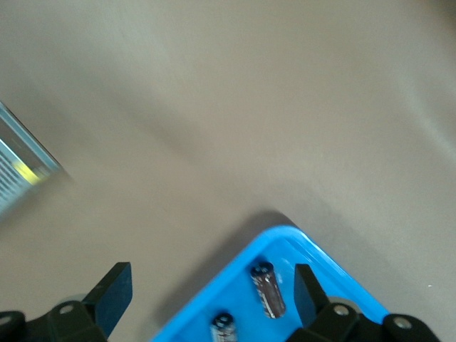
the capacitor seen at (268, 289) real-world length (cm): 7
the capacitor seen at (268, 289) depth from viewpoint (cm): 32
